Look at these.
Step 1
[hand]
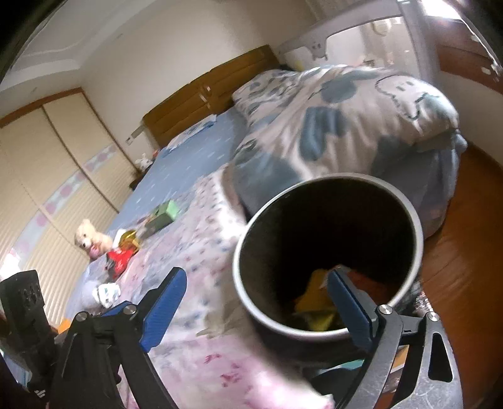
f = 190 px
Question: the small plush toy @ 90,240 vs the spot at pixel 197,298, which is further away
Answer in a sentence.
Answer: When the small plush toy @ 90,240 and the spot at pixel 197,298 are compared by camera distance, the farther is the small plush toy @ 90,240.

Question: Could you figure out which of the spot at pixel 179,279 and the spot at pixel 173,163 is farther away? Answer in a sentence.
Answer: Between the spot at pixel 173,163 and the spot at pixel 179,279, the one that lies farther from the camera is the spot at pixel 173,163.

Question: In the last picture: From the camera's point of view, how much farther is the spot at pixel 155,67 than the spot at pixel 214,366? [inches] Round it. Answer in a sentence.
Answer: The depth gap between the spot at pixel 214,366 and the farther spot at pixel 155,67 is 57 inches.

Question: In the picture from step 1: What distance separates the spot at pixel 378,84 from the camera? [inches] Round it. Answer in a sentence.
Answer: The distance from the camera to the spot at pixel 378,84 is 12 inches.

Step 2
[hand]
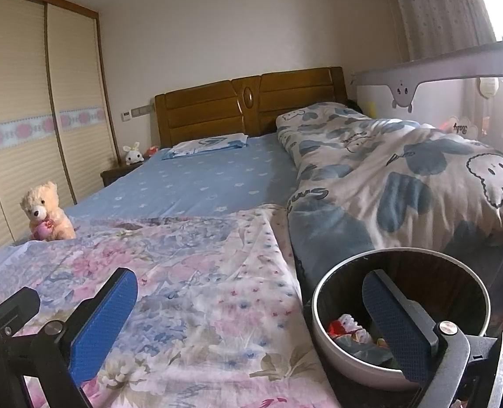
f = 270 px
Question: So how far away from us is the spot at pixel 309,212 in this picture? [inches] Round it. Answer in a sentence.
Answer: From the lens, the spot at pixel 309,212 is about 20 inches away.

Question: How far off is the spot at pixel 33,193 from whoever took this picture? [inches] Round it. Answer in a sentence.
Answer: The z-distance from the camera to the spot at pixel 33,193 is 24 inches.

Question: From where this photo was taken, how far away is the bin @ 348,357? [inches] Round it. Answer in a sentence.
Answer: Looking through the camera, the bin @ 348,357 is about 7 inches away.

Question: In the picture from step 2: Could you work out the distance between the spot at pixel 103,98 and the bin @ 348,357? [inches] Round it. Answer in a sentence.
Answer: Measured in 3D, the distance from the spot at pixel 103,98 to the bin @ 348,357 is 119 inches.

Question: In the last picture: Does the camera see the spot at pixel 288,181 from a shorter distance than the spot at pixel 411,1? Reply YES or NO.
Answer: YES

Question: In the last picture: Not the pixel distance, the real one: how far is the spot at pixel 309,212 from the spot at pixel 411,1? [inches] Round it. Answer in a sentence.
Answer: The segment joining the spot at pixel 309,212 and the spot at pixel 411,1 has a length of 98 inches.

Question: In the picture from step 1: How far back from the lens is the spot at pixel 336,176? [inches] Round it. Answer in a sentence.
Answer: The camera sees the spot at pixel 336,176 at a depth of 9 inches.

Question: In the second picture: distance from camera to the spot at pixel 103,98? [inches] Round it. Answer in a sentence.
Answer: The distance between the lens and the spot at pixel 103,98 is 95 inches.

